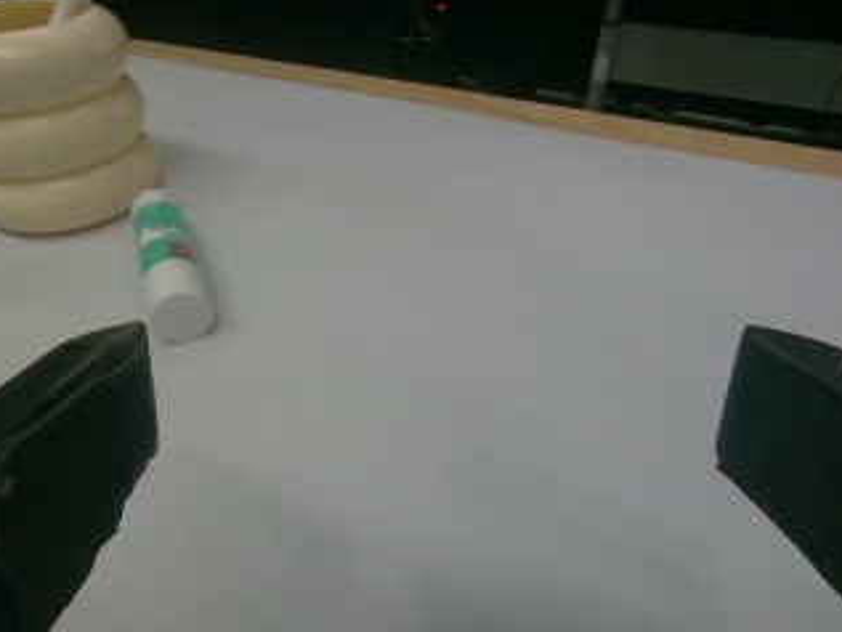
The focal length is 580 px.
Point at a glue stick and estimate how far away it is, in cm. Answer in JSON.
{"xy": [168, 261], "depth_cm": 24.3}
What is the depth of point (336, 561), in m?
0.17
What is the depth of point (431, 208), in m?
0.32
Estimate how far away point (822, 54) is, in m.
1.34
